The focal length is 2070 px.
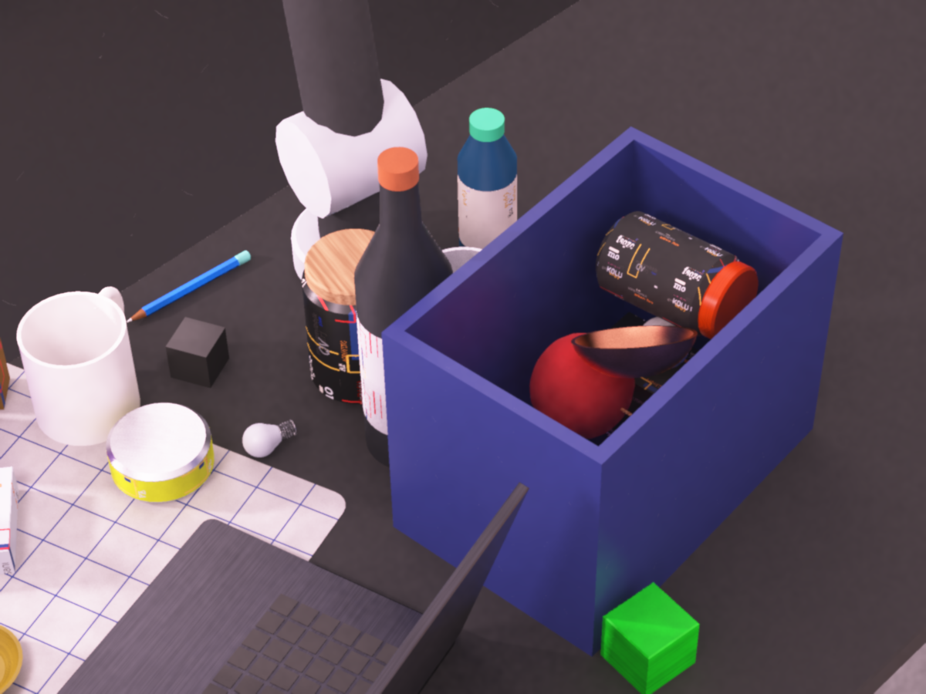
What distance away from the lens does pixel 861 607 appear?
159.0 centimetres

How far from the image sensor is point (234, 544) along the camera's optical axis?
162.7 centimetres

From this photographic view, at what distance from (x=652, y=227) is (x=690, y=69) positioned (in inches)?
18.81

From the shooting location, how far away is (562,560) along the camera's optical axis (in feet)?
4.96

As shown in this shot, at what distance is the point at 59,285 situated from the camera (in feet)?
7.26

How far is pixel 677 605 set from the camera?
1.53 m

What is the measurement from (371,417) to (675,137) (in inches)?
19.43

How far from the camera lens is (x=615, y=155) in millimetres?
1631

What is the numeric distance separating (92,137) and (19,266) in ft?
0.51

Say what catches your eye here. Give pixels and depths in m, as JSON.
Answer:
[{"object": "mug", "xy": [83, 388], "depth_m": 1.671}, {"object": "bottle", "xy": [486, 180], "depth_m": 1.792}]

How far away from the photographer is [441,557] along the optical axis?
1.63 metres

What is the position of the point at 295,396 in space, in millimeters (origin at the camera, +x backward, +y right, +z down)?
(-1754, -142, 42)

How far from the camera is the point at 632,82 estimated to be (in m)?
2.04

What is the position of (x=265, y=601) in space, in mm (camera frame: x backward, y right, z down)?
(-1587, -151, 195)

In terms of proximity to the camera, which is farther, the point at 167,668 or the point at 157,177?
the point at 157,177

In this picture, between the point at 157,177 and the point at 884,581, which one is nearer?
the point at 884,581

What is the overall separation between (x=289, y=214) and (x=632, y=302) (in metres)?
0.42
